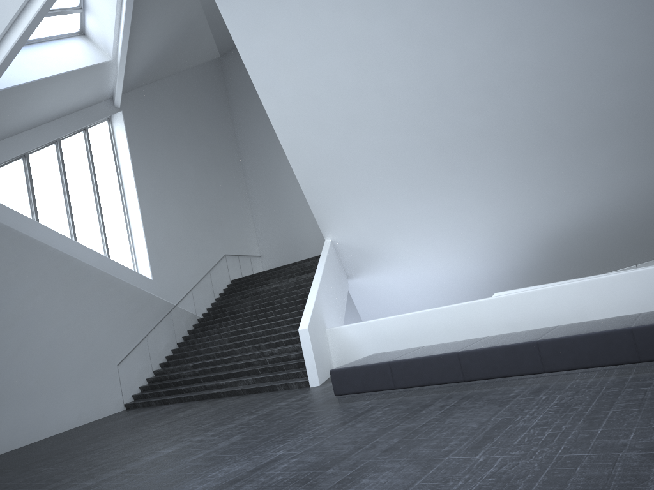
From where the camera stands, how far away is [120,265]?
679 inches

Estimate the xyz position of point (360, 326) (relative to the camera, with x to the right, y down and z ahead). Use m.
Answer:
(0.80, 1.95, 13.55)

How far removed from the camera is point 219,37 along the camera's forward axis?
24.2 m

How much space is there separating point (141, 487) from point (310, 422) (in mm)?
2577

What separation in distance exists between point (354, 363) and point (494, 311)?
3.73 metres

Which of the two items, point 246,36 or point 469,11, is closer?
point 469,11

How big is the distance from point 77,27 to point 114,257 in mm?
6817

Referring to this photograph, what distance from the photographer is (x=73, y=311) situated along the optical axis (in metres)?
15.0

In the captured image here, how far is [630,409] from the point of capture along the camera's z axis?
5478mm

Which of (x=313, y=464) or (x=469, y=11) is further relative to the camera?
(x=469, y=11)

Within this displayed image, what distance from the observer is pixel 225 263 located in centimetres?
2339

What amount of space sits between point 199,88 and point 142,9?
979 cm

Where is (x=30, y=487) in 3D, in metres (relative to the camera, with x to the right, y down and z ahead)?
(-4.14, 3.40, 7.93)

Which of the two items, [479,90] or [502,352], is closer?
[502,352]

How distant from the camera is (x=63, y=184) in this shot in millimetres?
16582

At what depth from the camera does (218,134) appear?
25.7 m

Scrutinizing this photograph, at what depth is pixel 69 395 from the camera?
14272mm

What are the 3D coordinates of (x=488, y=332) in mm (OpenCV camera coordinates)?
(3354, 1826, 11779)

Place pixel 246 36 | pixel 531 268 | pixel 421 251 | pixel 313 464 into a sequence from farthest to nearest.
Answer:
pixel 421 251 > pixel 531 268 > pixel 246 36 > pixel 313 464

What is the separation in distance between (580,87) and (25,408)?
44.7 ft

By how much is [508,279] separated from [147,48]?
1323 centimetres

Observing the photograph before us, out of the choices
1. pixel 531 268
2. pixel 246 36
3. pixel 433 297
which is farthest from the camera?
pixel 433 297

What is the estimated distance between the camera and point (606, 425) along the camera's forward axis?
16.9ft
